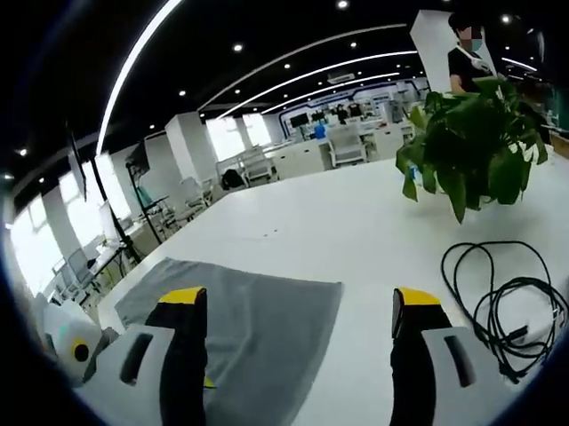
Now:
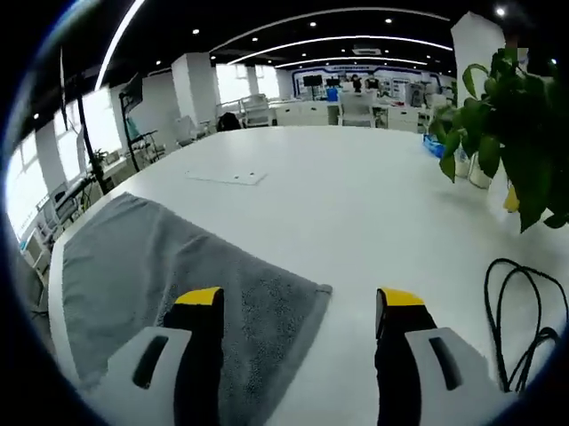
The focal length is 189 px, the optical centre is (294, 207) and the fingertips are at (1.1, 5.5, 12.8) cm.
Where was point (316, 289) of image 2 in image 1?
[333, 288]
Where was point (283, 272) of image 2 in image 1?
[307, 283]
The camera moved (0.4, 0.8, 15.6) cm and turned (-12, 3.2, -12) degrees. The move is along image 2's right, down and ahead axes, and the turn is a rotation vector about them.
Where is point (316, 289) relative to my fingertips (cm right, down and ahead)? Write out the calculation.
Match in image 1: (333, 288)
Lens distortion: too large to triangulate
Depth: about 16.5 cm
Right of the camera: about 2.1 cm
Down from the camera: about 7.8 cm
Offset = (right, down, depth) - fingertips = (2.1, 7.8, 16.5) - (1.1, 5.5, 12.8) = (1.0, 2.3, 3.7) cm
Would closing now pinch that exact spot? no
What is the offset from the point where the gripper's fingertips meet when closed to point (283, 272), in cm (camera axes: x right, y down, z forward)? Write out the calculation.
Match in image 1: (307, 283)
Lens distortion: too large to triangulate
Depth: about 18.5 cm
Right of the camera: about -1.2 cm
Down from the camera: about 6.7 cm
Offset = (right, down, depth) - fingertips = (-1.2, 6.7, 18.5) - (1.1, 5.5, 12.8) = (-2.3, 1.2, 5.7) cm
Would closing now pinch that exact spot? no
